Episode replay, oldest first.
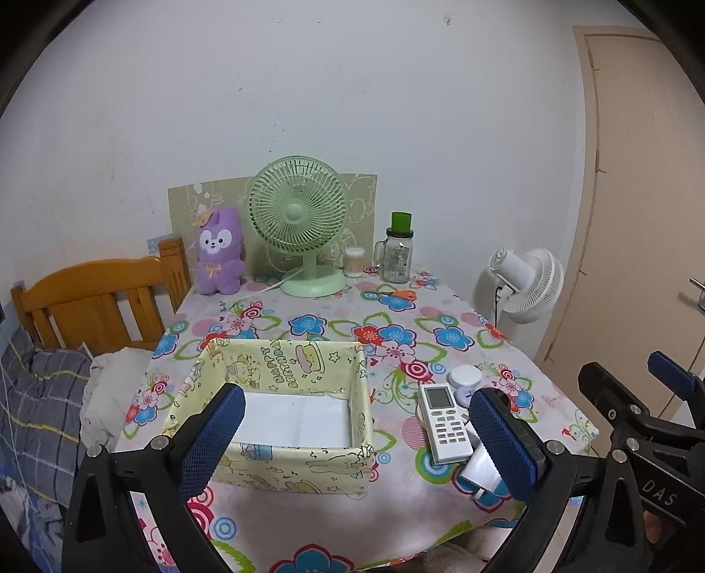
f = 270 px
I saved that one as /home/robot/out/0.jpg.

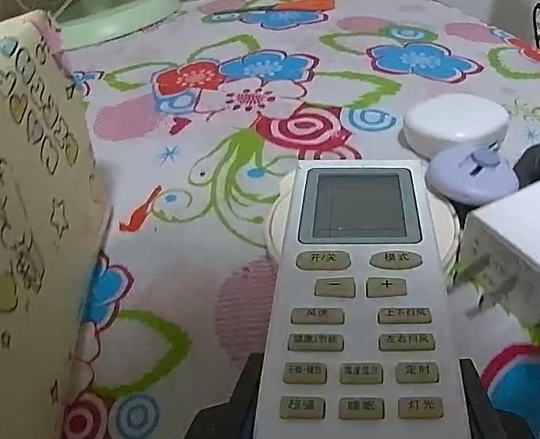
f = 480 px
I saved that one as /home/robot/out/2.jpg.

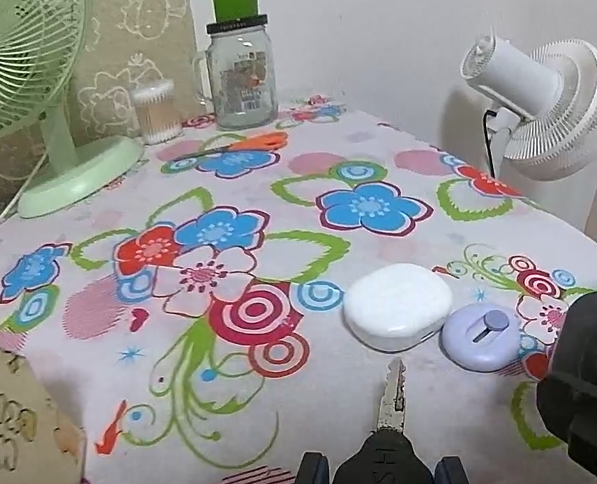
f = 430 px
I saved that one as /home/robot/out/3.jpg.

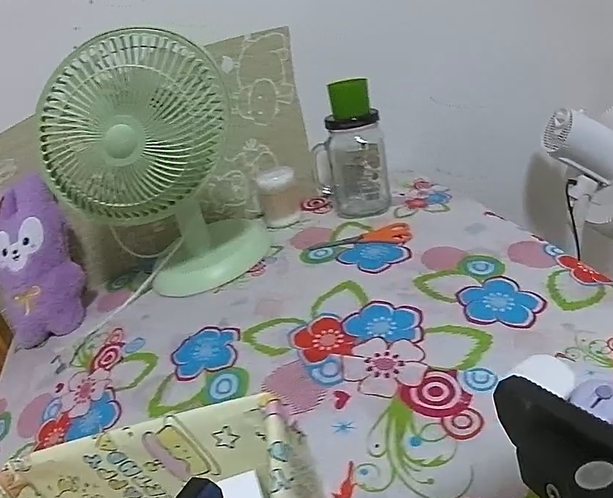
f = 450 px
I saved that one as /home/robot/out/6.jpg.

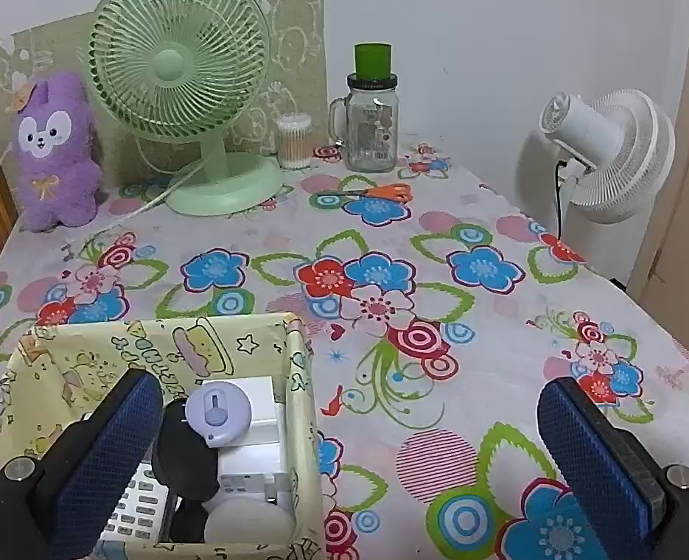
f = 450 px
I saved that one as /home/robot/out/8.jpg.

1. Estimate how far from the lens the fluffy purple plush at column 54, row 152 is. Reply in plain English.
The photo places the fluffy purple plush at column 54, row 152 at a depth of 51.4 centimetres.
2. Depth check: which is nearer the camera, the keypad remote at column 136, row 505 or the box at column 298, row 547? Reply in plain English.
Of the keypad remote at column 136, row 505 and the box at column 298, row 547, the shallower in depth is the box.
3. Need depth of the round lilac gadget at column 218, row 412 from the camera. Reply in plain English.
Looking through the camera, the round lilac gadget at column 218, row 412 is about 24.6 centimetres away.
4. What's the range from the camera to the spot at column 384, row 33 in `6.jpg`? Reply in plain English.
The distance between the lens and the spot at column 384, row 33 in `6.jpg` is 67.3 centimetres.
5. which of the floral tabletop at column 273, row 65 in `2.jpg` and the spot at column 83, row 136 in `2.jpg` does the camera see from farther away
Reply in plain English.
Given the floral tabletop at column 273, row 65 in `2.jpg` and the spot at column 83, row 136 in `2.jpg`, the farther one from the lens is the floral tabletop at column 273, row 65 in `2.jpg`.
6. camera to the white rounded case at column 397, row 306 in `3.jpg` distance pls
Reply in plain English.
The depth of the white rounded case at column 397, row 306 in `3.jpg` is 19.8 centimetres.
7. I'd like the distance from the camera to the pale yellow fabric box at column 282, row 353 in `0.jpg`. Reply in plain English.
The camera's distance to the pale yellow fabric box at column 282, row 353 in `0.jpg` comes out to 32.6 centimetres.
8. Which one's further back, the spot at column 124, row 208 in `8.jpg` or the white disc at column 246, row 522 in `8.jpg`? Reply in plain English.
Of the spot at column 124, row 208 in `8.jpg` and the white disc at column 246, row 522 in `8.jpg`, the camera is farther from the spot at column 124, row 208 in `8.jpg`.
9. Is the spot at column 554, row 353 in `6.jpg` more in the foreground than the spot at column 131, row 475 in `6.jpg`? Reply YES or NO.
NO
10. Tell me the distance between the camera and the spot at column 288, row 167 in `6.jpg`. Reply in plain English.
The photo places the spot at column 288, row 167 in `6.jpg` at a depth of 66.2 centimetres.
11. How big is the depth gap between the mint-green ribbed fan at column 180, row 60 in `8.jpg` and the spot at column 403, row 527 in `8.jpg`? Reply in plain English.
Behind the spot at column 403, row 527 in `8.jpg`, at a greater camera distance, sits the mint-green ribbed fan at column 180, row 60 in `8.jpg`, by 15.0 centimetres.
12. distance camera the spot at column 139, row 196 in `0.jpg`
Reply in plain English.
The camera is separated from the spot at column 139, row 196 in `0.jpg` by 54.3 centimetres.
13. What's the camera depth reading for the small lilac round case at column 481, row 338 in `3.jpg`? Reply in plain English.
The camera is separated from the small lilac round case at column 481, row 338 in `3.jpg` by 18.7 centimetres.
